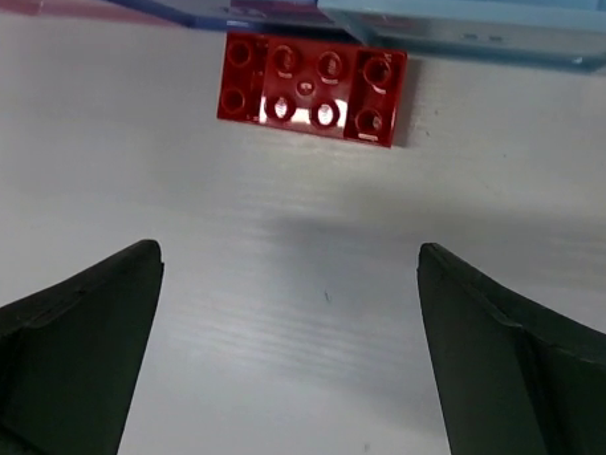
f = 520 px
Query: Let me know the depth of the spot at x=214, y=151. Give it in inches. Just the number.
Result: 8.1
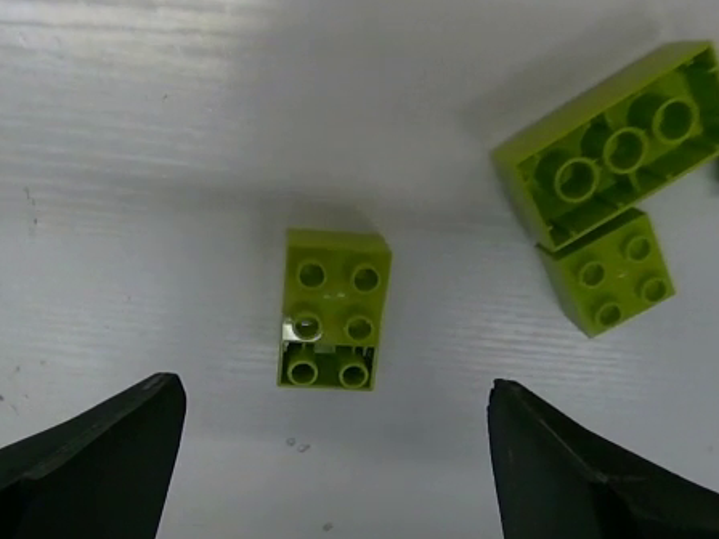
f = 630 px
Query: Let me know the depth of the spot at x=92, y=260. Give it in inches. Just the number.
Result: 7.9
